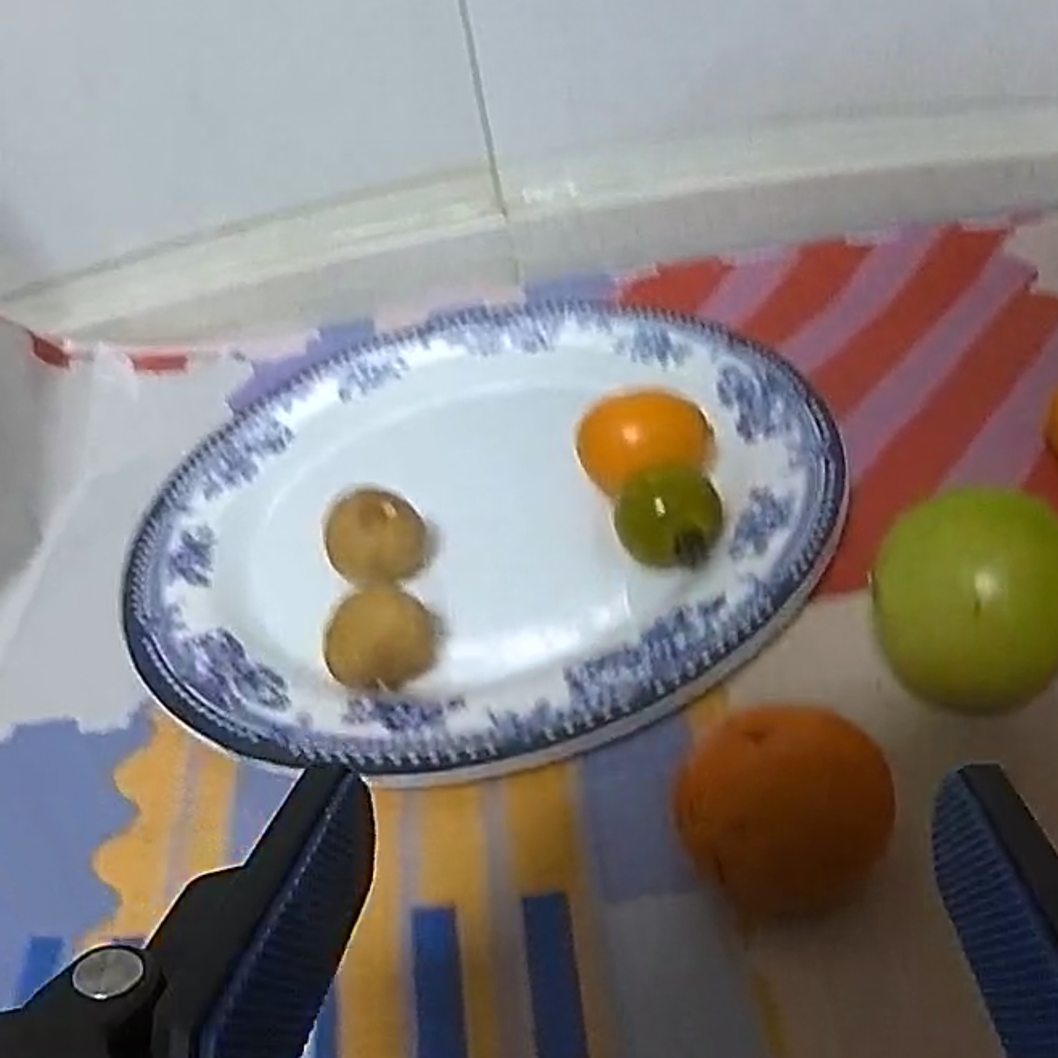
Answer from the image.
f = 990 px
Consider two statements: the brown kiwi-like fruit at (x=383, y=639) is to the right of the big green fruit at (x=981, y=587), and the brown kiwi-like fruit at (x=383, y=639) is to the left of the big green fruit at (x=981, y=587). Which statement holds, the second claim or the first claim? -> the second claim
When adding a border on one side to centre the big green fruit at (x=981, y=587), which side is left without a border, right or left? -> left
